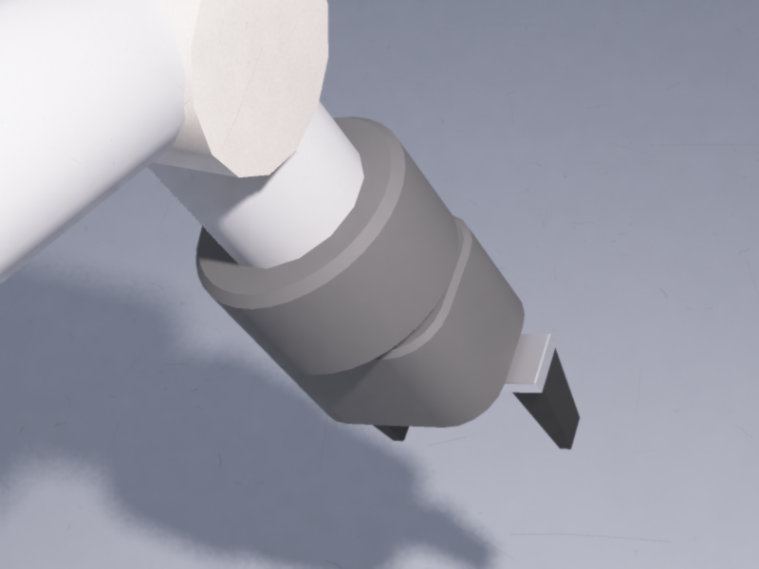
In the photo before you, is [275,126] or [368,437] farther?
[368,437]

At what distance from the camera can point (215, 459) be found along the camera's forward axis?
83.4cm

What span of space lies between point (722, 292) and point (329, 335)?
0.626 m

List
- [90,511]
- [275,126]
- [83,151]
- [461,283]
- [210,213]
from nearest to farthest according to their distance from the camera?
[83,151], [275,126], [210,213], [461,283], [90,511]

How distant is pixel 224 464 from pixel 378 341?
47.4 centimetres

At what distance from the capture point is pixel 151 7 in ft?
0.963

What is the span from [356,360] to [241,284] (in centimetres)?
4.2

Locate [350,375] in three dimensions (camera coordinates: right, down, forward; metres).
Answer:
(-0.009, 0.029, 0.403)

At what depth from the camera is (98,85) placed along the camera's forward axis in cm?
26.0

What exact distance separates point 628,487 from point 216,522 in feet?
0.837

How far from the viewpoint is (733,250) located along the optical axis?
3.222 ft

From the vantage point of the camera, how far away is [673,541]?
0.735 m

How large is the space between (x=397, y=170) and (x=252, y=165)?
0.057m

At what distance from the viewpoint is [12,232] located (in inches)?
9.04

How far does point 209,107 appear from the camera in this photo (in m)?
0.305

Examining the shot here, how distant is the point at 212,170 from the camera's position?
324 mm

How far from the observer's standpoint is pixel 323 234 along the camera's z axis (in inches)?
14.31

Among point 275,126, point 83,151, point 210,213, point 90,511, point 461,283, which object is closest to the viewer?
point 83,151

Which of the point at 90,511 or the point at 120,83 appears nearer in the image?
the point at 120,83

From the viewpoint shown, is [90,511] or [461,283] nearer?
[461,283]

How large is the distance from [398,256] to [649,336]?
0.568 metres

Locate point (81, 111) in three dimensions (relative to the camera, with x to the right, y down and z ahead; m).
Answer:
(-0.060, -0.035, 0.252)

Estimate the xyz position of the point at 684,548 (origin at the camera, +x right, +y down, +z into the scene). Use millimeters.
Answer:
(176, 153, 729)
